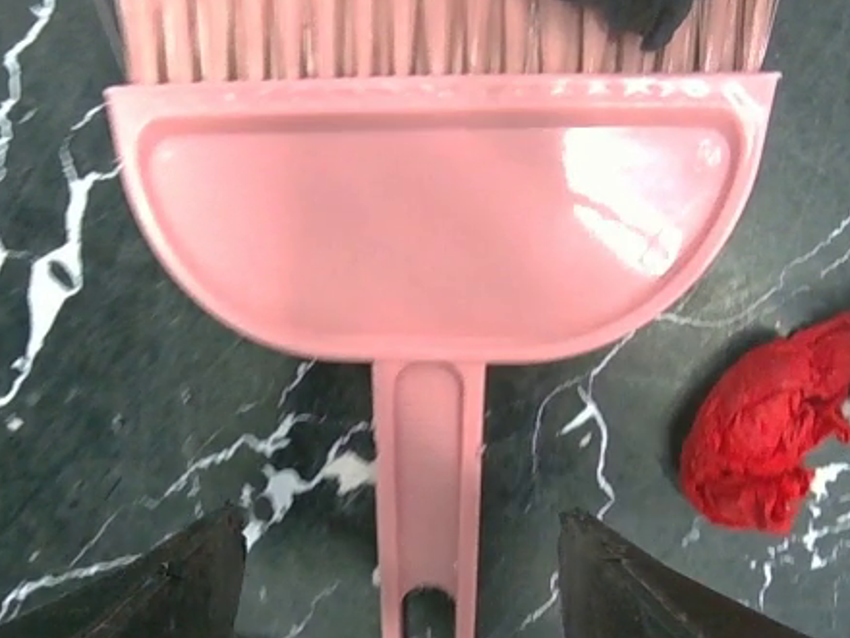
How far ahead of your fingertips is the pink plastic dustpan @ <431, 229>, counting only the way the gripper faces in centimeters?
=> ~4.2 centimeters
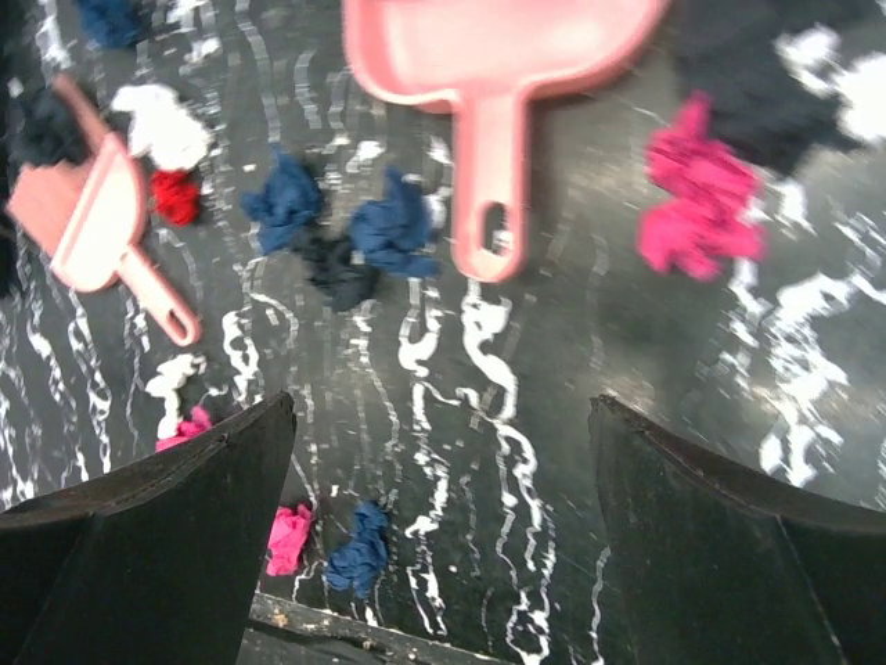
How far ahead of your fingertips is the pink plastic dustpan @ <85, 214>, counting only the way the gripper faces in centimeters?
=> ~22.7 centimeters
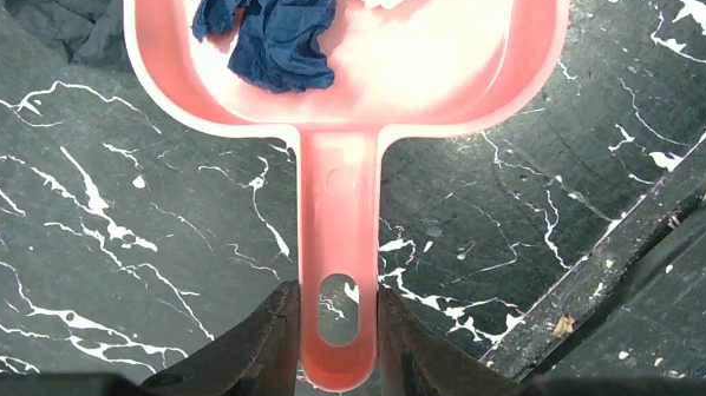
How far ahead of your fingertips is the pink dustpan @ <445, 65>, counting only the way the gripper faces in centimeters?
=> ~7.1 centimeters
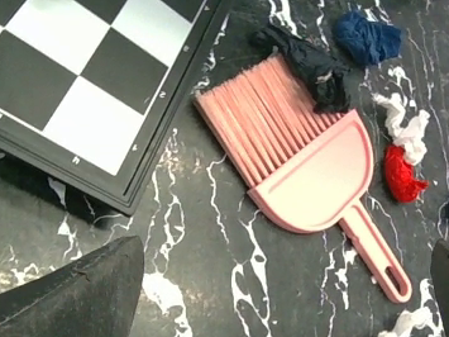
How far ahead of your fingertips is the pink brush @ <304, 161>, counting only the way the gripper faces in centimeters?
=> ~14.4 centimeters
